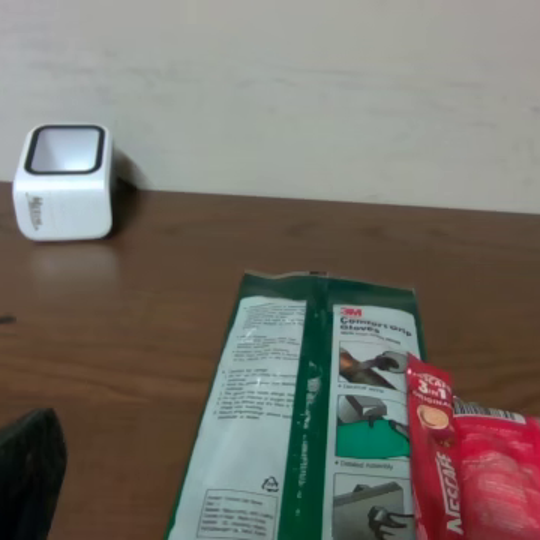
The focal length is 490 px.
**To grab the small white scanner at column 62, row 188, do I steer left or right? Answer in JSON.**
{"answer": "left"}

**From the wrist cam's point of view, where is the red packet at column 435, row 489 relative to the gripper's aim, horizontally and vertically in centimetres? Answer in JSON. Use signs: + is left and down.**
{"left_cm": -6.4, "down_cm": 12.1}

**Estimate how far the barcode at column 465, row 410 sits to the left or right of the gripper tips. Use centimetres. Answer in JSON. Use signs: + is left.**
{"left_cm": -9.5}

